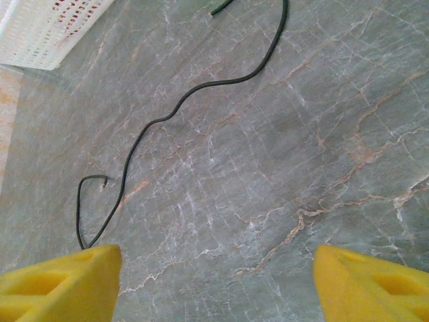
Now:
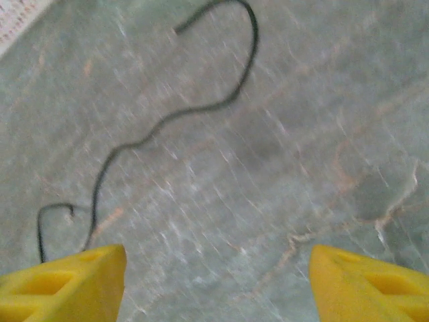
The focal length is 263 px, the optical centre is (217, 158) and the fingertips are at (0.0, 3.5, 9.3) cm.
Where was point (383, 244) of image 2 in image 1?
[401, 224]
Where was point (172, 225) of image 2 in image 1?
[189, 197]
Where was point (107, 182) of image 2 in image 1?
[138, 156]
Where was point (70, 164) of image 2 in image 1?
[110, 140]
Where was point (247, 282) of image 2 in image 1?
[252, 257]
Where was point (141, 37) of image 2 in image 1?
[182, 23]
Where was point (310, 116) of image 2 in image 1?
[332, 87]
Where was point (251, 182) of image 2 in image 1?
[266, 155]
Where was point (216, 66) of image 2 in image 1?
[245, 44]
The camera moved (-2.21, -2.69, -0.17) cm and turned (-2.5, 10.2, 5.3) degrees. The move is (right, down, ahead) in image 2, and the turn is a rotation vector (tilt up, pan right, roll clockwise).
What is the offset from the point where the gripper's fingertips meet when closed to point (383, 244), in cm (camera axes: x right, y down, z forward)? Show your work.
Same point in image 1: (401, 224)
Lens distortion: small
Corrected for the turn = (401, 224) rotated by (2.5, -10.2, -5.3) degrees = (341, 193)
Shift in y = 193 - 244 = -51 px
Pixels from centre = 193 - 158 = 35 px
Depth = (focal length * move down - pixels from centre * move ahead) / shift = (263 * (-2.69) - 35 * (-0.17)) / (-51) = (-707.47 - (-5.95)) / (-51) = -701.52 / (-51) = 13.8 cm
Right of the camera ~ 8.9 cm
Down from the camera ~ 4.5 cm
From the fingertips = (right, down, depth) - fingertips = (8.9, 4.5, 13.8) - (0.0, 3.5, 9.3) = (8.9, 1.0, 4.5) cm
Between the fingers? no
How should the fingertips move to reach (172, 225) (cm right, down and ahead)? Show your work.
Same point in image 1: (189, 197)
Lens distortion: small
Corrected for the turn = (189, 197) rotated by (2.5, -10.2, -5.3) degrees = (144, 191)
Shift in y = 191 - 225 = -34 px
Pixels from centre = 191 - 158 = 33 px
Depth = (focal length * move down - pixels from centre * move ahead) / shift = (263 * (-2.69) - 33 * (-0.17)) / (-34) = (-707.47 - (-5.61)) / (-34) = -701.86 / (-34) = 20.6 cm
Right of the camera = (x - centre x) * depth / focal length = (172 - 217) * 20.6 / 263 = -3.5 cm
Down from the camera = (y - centre y) * depth / focal length = (225 - 158) * 20.6 / 263 = 5.2 cm
From the fingertips = (right, down, depth) - fingertips = (-3.5, 5.2, 20.6) - (0.0, 3.5, 9.3) = (-3.5, 1.7, 11.3) cm
Between the fingers? no
